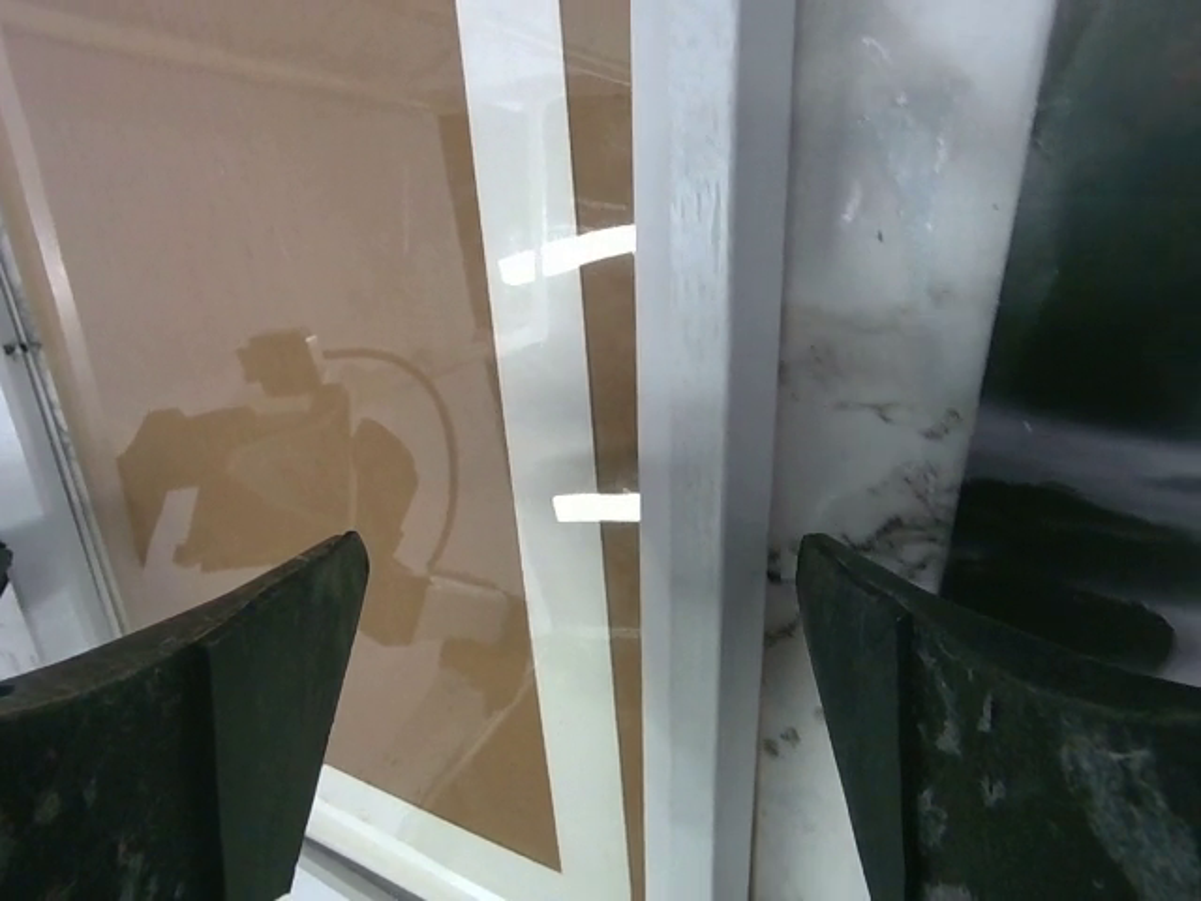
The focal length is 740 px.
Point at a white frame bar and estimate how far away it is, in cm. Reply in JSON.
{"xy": [710, 57], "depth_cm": 11.6}
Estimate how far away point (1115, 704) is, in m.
0.063
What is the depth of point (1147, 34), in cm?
9.7
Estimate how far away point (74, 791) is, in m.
0.070
